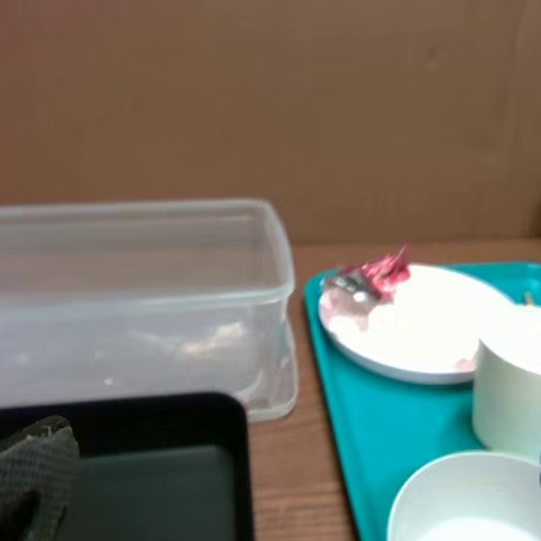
(1) So if the white bowl located at (469,498) were to go to where the teal tray located at (398,421) is, what's that move in the camera's left/right, up/down and forward/back? In inches, please.
Solution: left by 0.9, then up by 0.6, then forward by 3.4
(2) Is the plate located at (412,340) to the right of the gripper? Return a boolean.
Solution: true
(3) To be at the plate located at (412,340), must the white bowl located at (469,498) go farther from the camera or closer to it?
Solution: farther
(4) In this photo, would you say the white bowl located at (469,498) is down or up from the plate located at (412,340)?
Solution: down
